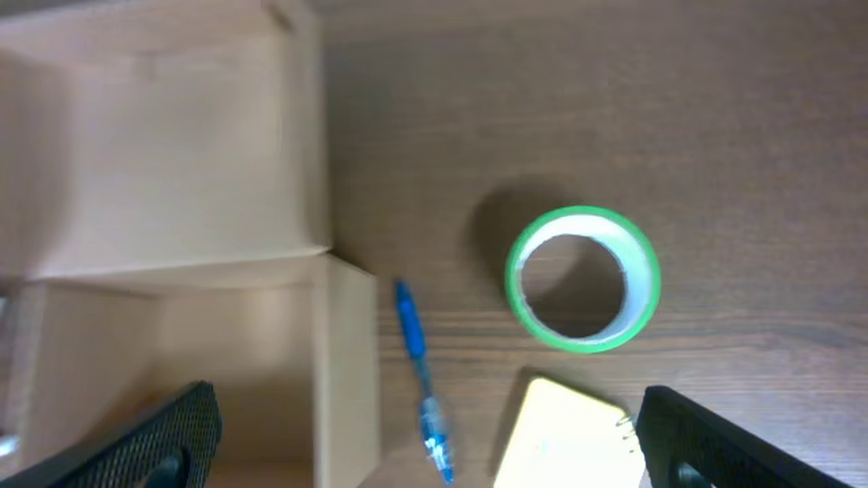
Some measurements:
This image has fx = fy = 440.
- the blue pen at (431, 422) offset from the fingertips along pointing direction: 6.1 inches.
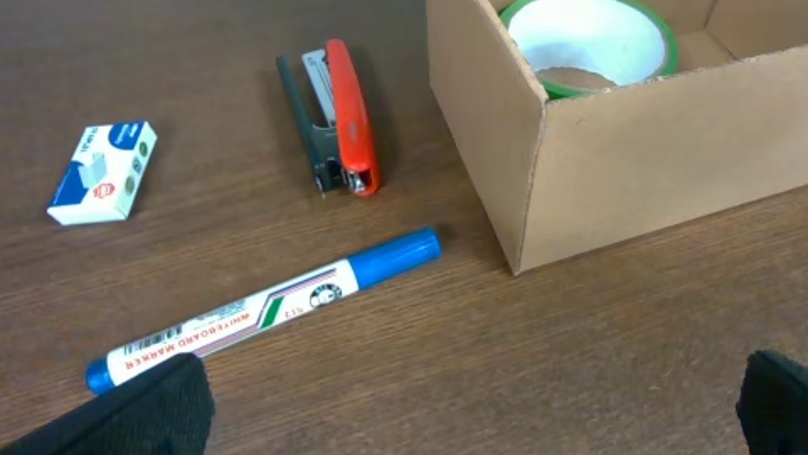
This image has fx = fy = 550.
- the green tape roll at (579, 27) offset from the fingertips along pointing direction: 8.6 inches.
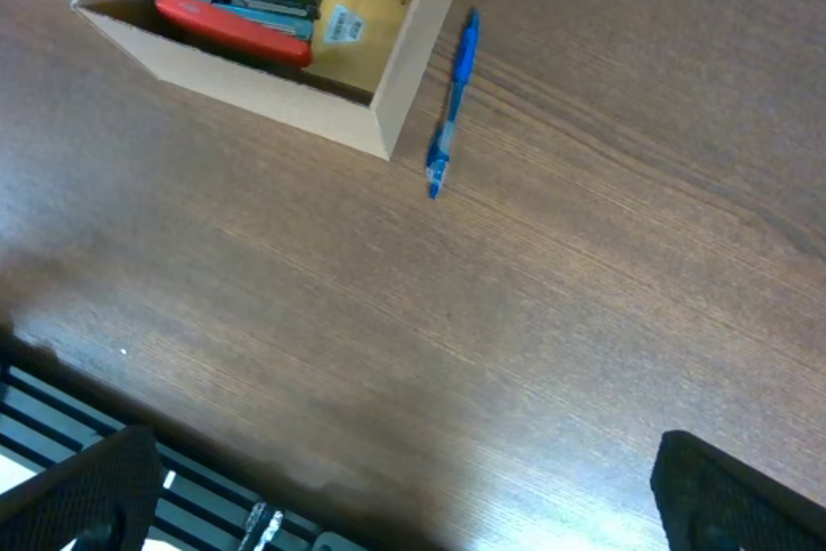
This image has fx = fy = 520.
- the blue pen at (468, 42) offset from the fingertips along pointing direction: 13.6 inches.
